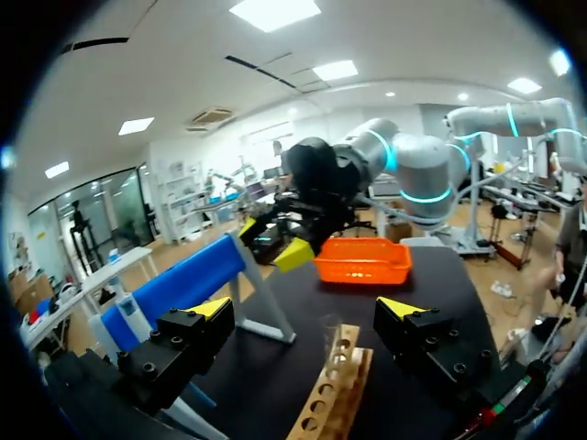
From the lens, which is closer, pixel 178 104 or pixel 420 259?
pixel 420 259

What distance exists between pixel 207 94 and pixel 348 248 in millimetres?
3197

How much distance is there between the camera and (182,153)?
3.934 metres

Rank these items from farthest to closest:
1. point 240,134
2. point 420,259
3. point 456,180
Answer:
point 240,134, point 420,259, point 456,180

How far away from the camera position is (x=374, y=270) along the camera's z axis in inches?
20.25

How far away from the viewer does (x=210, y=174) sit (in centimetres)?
246.6

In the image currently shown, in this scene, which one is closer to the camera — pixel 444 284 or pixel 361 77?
pixel 444 284

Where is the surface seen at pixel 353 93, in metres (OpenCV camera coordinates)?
(1.066, -2.855, 3.273)

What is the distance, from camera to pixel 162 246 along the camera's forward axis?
380.8cm

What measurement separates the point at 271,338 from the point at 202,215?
15.546ft

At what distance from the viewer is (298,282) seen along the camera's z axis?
623 mm

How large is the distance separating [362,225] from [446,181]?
2605 millimetres

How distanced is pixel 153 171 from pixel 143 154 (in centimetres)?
77.7

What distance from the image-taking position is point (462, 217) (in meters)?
2.694

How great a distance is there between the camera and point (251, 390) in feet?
0.902

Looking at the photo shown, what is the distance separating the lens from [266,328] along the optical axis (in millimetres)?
427

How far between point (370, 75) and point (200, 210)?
380.4 centimetres

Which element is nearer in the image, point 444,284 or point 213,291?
point 213,291

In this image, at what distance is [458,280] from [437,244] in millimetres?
1442

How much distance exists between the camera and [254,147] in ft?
19.132

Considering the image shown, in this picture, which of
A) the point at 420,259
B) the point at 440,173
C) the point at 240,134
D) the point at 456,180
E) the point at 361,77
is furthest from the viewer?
the point at 240,134

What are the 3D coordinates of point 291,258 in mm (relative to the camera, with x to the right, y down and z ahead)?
(-12, 29, 199)

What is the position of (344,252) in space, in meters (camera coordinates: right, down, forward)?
(0.148, 0.082, 0.683)
